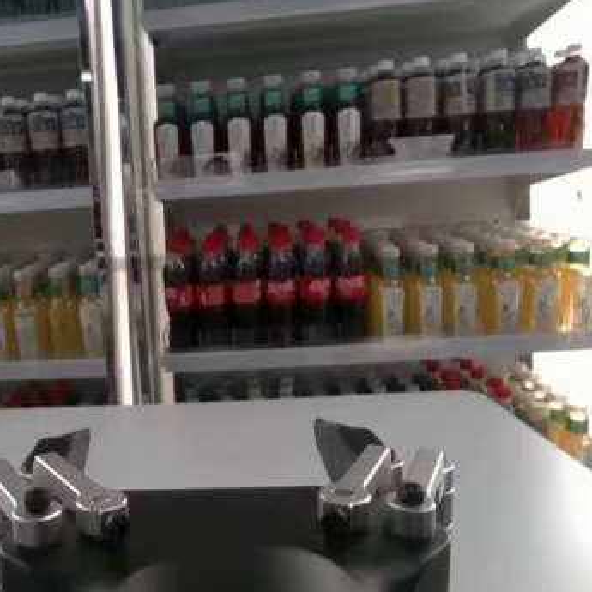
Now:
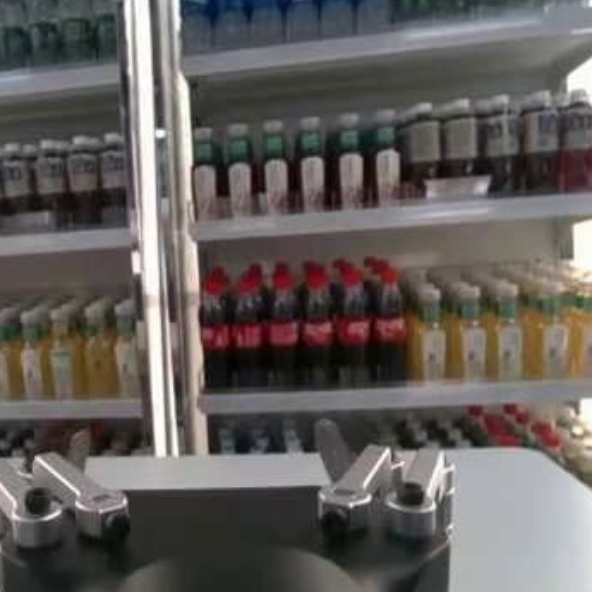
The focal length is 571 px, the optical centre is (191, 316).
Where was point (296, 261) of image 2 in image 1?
[260, 221]
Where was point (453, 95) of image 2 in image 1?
[414, 53]
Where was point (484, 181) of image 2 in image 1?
[446, 140]
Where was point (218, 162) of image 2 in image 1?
[181, 120]
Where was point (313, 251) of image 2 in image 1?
[276, 210]
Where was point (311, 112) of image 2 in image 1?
[273, 69]
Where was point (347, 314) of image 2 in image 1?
[308, 272]
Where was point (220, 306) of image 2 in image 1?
[184, 265]
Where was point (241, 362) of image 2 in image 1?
[205, 321]
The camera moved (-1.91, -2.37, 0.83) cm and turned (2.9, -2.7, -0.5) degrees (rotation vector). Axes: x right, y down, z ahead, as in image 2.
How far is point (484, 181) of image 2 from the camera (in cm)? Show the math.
Match in image 1: (446, 140)
Lens distortion: small
With the camera's turn undone = (446, 140) rotated by (-2.9, 2.7, 0.5) degrees = (476, 170)
Disparity in y = 170 - 181 = -11 px
Pixels from centre = 170 - 316 = -146 px
Depth = (focal length · move down - pixels from centre · move ahead) / disparity = (571 · (-2.37) - (-146) · 0.83) / (-11) = (-1353.27 - (-121.18)) / (-11) = -1232.09 / (-11) = 112.0 cm
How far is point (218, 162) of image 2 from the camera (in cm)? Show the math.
Match in image 1: (181, 120)
Lens distortion: small
With the camera's turn undone = (181, 120) rotated by (-2.9, 2.7, 0.5) degrees = (209, 152)
Disparity in y = 152 - 162 = -10 px
Pixels from centre = 152 - 316 = -164 px
Depth = (focal length · move down - pixels from centre · move ahead) / disparity = (571 · (-2.37) - (-164) · 0.83) / (-10) = (-1353.27 - (-136.12)) / (-10) = -1217.15 / (-10) = 121.7 cm
